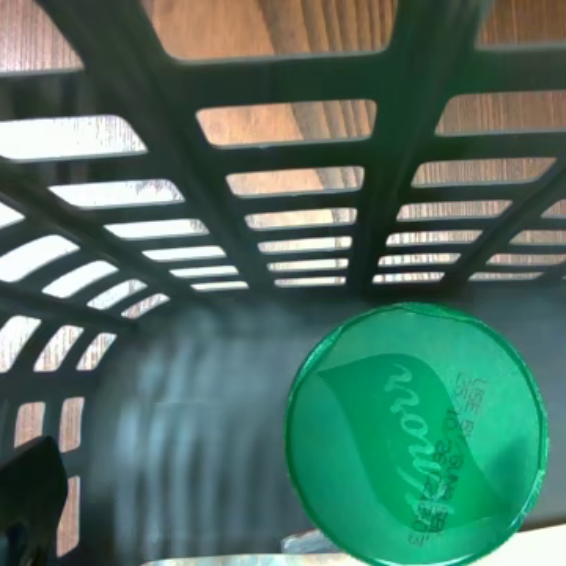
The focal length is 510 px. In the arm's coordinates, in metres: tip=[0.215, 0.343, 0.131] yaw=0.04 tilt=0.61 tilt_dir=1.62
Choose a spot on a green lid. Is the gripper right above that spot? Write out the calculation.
Green lid: pixel (418, 434)
Where the gripper would land: (319, 439)
Offset right in the picture ≈ 0.025 m
Offset up in the picture ≈ 0.001 m
Picture right, in the arm's axes = (cos(yaw), sin(yaw)) = (cos(0.04), sin(0.04)) = (0.999, 0.040)
Picture up, in the arm's axes = (-sin(yaw), cos(yaw)) = (-0.040, 0.999)
Move = offset right × picture right + offset up × picture up = 0.025 × (0.999, 0.040) + 0.001 × (-0.040, 0.999) = (0.025, 0.002) m
Target = tip + move = (0.215, 0.343) + (0.025, 0.002) = (0.240, 0.345) m
Distance to move = √(0.025² + 0.002²) = 0.025 m
Lined up (within 0.02 m)? 0.025 ≥ 0.02, so no
